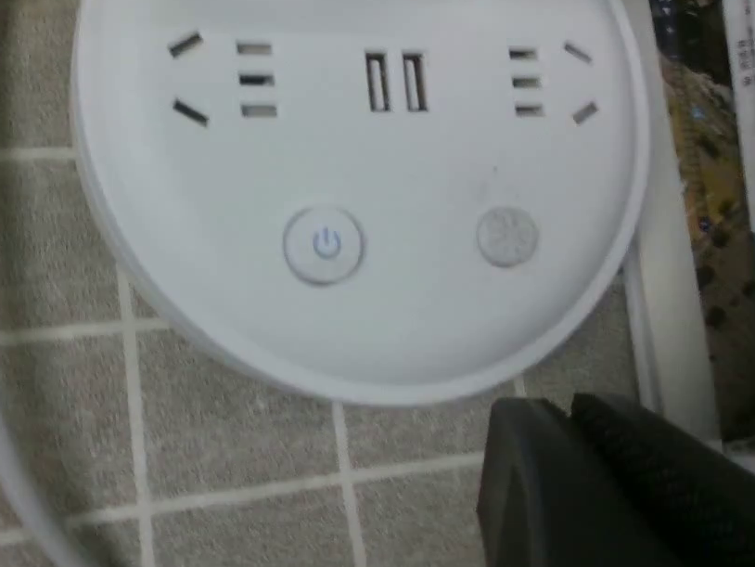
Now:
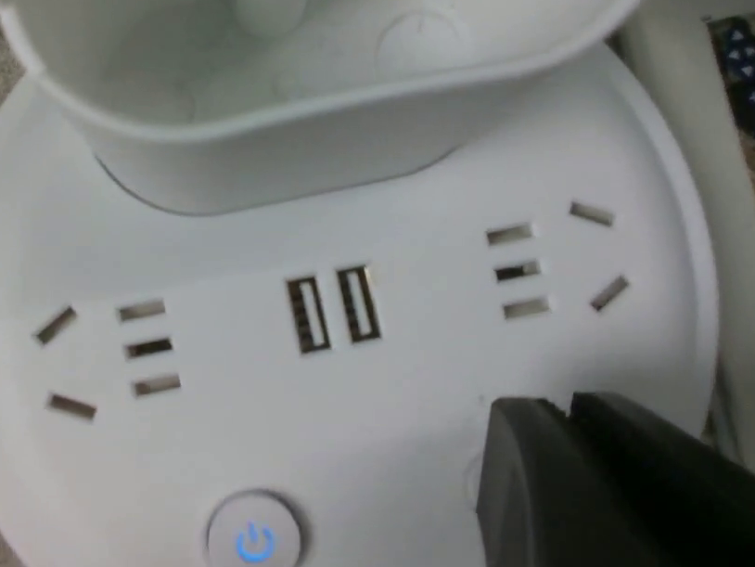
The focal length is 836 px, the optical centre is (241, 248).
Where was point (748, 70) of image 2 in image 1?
[666, 10]
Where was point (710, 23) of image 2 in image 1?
out of view
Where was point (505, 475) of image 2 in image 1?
on the gripper
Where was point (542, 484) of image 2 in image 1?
on the gripper
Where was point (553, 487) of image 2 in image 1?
on the gripper
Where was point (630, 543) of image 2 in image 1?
on the gripper
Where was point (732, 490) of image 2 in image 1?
on the gripper
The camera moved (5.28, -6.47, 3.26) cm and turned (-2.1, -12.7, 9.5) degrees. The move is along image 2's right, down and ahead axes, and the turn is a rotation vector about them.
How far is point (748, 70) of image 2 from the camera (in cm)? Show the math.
Match in image 1: (666, 10)
Lens distortion: small
Corrected for the turn = (666, 10) rotated by (2.1, 12.7, -9.5) degrees = (882, -158)
Parallax in y = -158 - 70 = -228 px
Pixels from centre = -158 - 248 = -406 px
Depth = (focal length * move down - pixels from centre * move ahead) / parallax = (836 * (-6.47) - (-406) * 3.26) / (-228) = (-5408.92 - (-1323.56)) / (-228) = -4085.36 / (-228) = 17.9 cm
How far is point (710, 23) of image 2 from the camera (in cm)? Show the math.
Match in image 1: out of view, so can't triangulate
Depth ≈ 18.1 cm
